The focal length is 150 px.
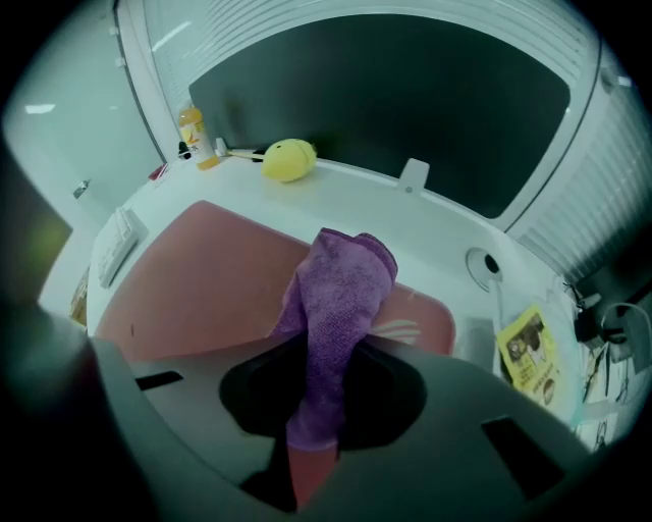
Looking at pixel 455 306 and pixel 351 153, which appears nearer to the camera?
pixel 455 306

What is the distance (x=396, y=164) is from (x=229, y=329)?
0.988 ft

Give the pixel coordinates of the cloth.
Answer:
(335, 305)

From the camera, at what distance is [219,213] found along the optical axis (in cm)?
21.2

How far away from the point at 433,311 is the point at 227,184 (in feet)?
1.290

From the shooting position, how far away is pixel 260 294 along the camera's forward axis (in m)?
0.141

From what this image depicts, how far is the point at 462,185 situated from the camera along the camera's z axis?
16.9 centimetres

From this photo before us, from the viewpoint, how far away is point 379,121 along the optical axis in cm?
16.7

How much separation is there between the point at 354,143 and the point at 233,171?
10.72 inches

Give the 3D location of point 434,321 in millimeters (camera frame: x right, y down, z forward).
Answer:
(102, 59, 123)

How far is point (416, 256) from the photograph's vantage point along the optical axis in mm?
164

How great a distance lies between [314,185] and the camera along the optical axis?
0.801ft

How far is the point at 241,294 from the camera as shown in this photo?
5.55 inches

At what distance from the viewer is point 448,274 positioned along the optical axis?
150 mm

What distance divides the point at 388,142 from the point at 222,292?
0.288 m

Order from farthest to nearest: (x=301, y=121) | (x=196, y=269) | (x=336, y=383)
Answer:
(x=301, y=121) > (x=196, y=269) > (x=336, y=383)

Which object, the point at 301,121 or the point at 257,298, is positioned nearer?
the point at 257,298

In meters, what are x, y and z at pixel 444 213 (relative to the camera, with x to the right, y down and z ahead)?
(0.189, -0.073, 0.206)
